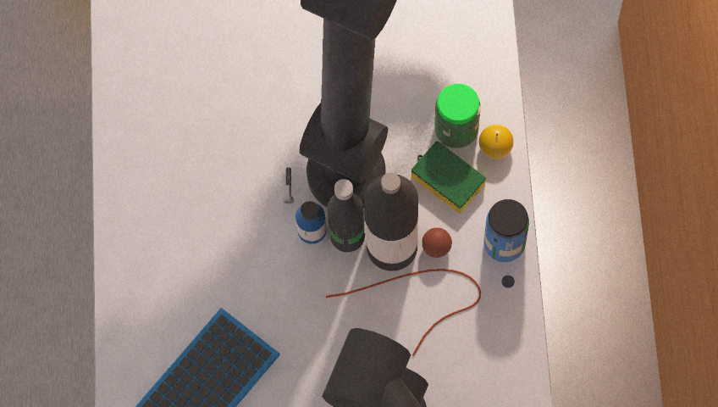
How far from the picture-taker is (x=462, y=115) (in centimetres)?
329.5

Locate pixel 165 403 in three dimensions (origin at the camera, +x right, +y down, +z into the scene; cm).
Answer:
(-32.3, 33.3, 323.4)

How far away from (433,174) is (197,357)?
51.4 cm

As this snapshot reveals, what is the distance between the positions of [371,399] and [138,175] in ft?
2.261

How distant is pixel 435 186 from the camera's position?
3342 millimetres

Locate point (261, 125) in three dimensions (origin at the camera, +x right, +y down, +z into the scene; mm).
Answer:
(-173, -139, 3426)

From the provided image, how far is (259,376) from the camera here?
3.251m

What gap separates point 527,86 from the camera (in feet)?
14.426

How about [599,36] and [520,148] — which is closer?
[520,148]

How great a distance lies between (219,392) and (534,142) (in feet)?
4.438

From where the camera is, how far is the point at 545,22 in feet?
14.609

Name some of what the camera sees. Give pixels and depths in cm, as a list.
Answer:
- jar (506, 231): 320.7 cm

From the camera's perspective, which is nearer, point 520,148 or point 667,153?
point 520,148

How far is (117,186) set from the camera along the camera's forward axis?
11.123 feet

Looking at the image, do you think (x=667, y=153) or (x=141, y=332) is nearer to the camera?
(x=141, y=332)

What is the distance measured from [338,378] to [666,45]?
1.175m

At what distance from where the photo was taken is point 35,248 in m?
4.286

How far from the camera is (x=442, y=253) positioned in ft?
10.815
